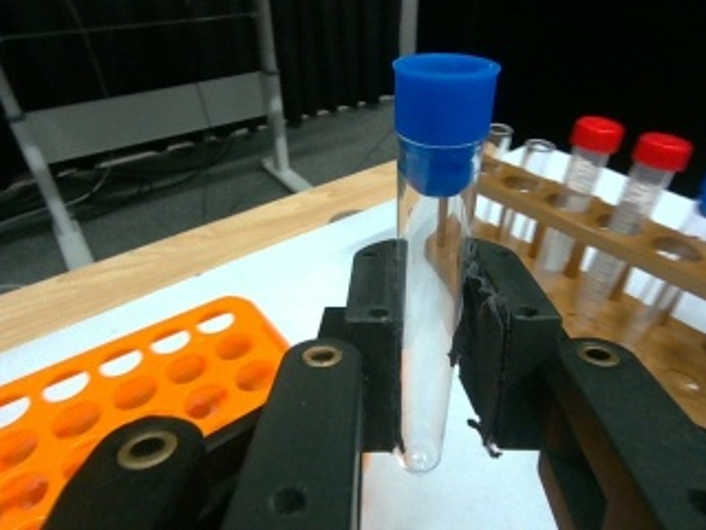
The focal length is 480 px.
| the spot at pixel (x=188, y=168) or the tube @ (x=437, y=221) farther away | The spot at pixel (x=188, y=168). |
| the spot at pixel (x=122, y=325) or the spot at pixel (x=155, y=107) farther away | The spot at pixel (x=155, y=107). |
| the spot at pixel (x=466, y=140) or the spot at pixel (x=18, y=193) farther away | The spot at pixel (x=18, y=193). |
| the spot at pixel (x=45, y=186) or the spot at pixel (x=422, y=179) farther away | The spot at pixel (x=45, y=186). |
